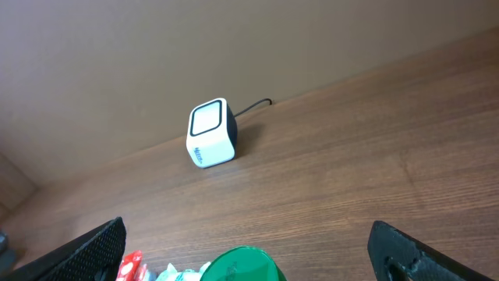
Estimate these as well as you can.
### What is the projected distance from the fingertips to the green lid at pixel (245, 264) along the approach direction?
6.0 centimeters

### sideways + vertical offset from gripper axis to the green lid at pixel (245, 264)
0.2 centimeters left and 9.2 centimeters down

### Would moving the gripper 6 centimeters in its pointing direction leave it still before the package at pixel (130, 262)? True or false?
True

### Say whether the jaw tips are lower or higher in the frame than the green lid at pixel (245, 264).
Higher

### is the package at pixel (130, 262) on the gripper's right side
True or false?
False

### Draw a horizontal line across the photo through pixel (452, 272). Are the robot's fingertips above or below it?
Above

